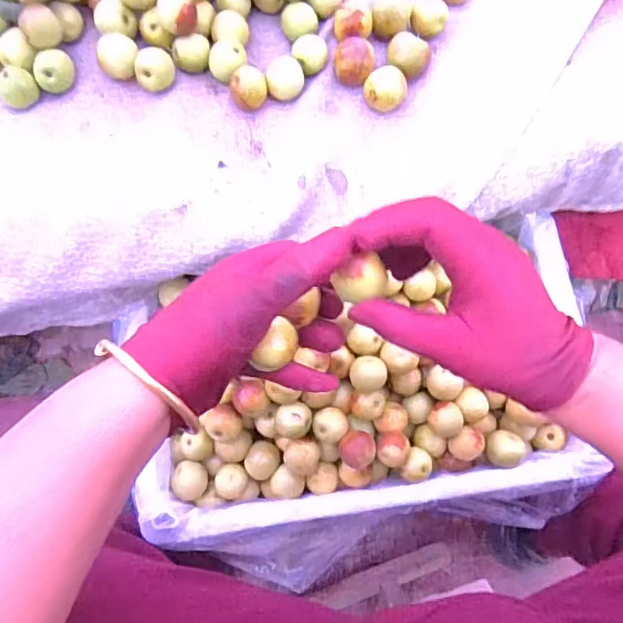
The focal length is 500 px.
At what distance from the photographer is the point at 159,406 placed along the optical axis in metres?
0.229

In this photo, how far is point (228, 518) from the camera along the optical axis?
0.427 metres

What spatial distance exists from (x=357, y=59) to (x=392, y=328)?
0.796 feet

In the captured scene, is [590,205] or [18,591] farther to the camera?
[590,205]

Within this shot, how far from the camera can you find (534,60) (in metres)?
0.410

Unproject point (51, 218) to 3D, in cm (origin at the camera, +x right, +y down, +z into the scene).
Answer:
(-18.5, -6.6, 35.8)

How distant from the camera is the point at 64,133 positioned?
15.68 inches

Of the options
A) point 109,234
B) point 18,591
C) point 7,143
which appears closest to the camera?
point 18,591

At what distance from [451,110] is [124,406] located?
345 millimetres

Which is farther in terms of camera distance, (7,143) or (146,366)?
(7,143)

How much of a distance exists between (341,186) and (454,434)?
233 millimetres

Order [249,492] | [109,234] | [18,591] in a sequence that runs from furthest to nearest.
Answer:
[249,492] > [109,234] > [18,591]

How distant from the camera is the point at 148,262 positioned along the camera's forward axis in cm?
37.5

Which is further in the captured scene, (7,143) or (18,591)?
(7,143)

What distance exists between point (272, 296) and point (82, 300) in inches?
11.19

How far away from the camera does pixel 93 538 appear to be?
0.213m

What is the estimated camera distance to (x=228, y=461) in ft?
1.516

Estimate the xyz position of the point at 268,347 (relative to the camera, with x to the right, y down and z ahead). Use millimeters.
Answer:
(-24, 20, 280)

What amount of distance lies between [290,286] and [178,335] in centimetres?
5.7

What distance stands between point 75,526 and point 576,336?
0.801ft

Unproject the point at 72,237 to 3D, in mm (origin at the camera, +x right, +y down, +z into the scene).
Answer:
(-172, -53, 361)

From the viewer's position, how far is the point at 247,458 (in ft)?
1.484

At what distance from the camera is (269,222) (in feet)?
1.238
